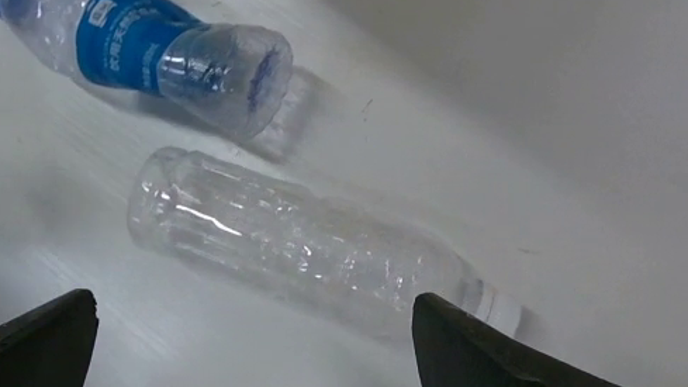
Q1. Suppose the blue-labelled bottle seen at (141,41) and the white-capped bottle seen at (289,238) trade spots. Would the blue-labelled bottle seen at (141,41) then be the one farther right in the image?
[A] yes
[B] no
A1. A

Q2. If a robot asked for the item further left, in the camera's view, chose wrongly, which did it take, the white-capped bottle seen at (289,238) or the blue-labelled bottle seen at (141,41)?
[A] the white-capped bottle
[B] the blue-labelled bottle
A2. A

